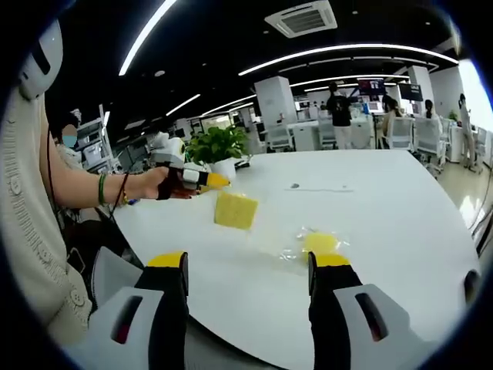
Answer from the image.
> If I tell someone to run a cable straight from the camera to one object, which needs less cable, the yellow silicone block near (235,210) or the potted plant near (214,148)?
The yellow silicone block.
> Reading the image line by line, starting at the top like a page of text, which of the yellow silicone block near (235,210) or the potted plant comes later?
The yellow silicone block.
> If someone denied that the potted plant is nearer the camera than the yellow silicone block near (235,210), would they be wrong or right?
Right.
